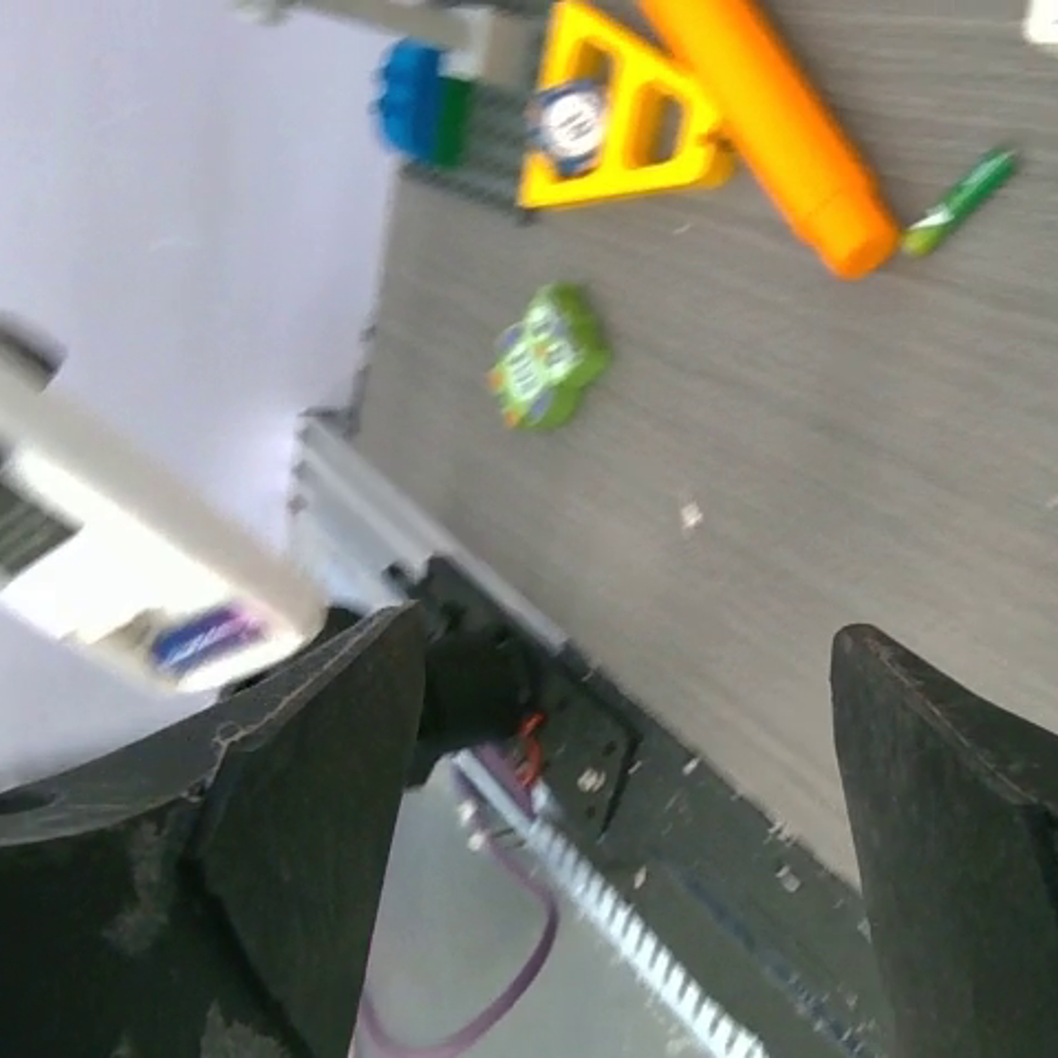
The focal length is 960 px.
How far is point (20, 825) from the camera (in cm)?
6.6
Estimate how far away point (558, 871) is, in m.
0.522
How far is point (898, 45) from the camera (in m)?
0.338
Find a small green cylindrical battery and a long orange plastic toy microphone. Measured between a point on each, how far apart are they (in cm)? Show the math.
Small green cylindrical battery: pixel (990, 175), depth ~ 30.9 cm
Long orange plastic toy microphone: pixel (750, 49), depth ~ 35.1 cm
Offset across the image ~ 9.6 cm
Depth offset = 35.1 - 30.9 = 4.2 cm
Total distance = sqrt(offset across the image**2 + depth offset**2) = sqrt(9.6**2 + 4.2**2) = 10.5 cm
